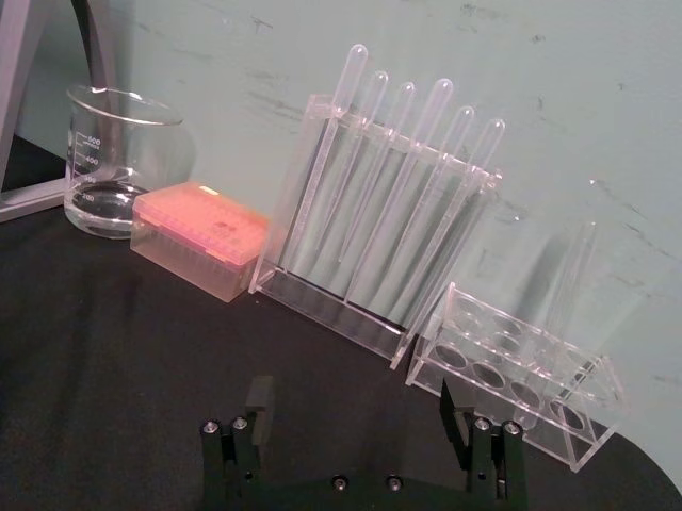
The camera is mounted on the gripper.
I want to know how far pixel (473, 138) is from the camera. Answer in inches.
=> about 13.8 inches
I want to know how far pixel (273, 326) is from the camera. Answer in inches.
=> about 14.3 inches
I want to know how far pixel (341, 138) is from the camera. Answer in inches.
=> about 15.0 inches
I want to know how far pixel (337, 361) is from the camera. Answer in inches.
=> about 13.9 inches
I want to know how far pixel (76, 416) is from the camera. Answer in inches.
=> about 9.4 inches
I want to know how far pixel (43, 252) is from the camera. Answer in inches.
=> about 13.5 inches
